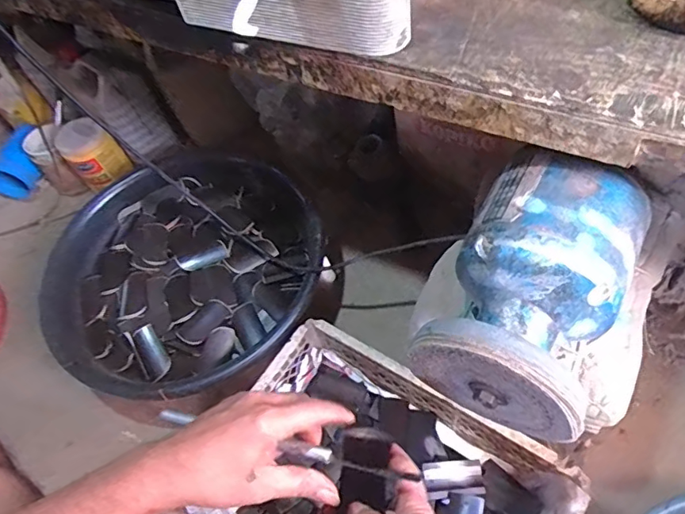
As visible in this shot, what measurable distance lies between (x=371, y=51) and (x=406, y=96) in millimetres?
47

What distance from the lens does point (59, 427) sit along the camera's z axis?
85.7cm

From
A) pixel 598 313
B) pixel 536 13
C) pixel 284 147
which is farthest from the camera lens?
pixel 284 147

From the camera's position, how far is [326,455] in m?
0.425

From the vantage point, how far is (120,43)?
0.997m

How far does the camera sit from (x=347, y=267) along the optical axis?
901 mm

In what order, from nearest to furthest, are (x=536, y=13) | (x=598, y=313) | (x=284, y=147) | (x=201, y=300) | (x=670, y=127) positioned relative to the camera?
(x=670, y=127)
(x=598, y=313)
(x=536, y=13)
(x=201, y=300)
(x=284, y=147)

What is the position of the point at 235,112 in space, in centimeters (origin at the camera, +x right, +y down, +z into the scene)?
(-20.3, -27.9, 101.4)

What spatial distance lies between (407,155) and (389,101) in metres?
0.462

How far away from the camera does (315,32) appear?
0.440 m

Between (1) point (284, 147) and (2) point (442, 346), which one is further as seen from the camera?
(1) point (284, 147)

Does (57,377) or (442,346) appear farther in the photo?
(57,377)

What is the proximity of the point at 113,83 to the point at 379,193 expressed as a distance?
54.0 centimetres

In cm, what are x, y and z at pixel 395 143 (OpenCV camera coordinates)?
(9.5, -20.2, 91.7)

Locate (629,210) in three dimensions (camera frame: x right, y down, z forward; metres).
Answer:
(0.241, -0.039, 0.415)

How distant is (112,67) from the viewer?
40.29 inches

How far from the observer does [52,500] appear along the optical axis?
37.5 centimetres

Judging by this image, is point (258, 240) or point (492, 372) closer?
point (492, 372)

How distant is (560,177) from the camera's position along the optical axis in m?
0.425

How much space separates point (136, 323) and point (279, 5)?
0.562 m

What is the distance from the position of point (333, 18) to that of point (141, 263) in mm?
575

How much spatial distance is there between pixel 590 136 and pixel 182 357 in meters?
0.648

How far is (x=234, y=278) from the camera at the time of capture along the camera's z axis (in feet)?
2.740
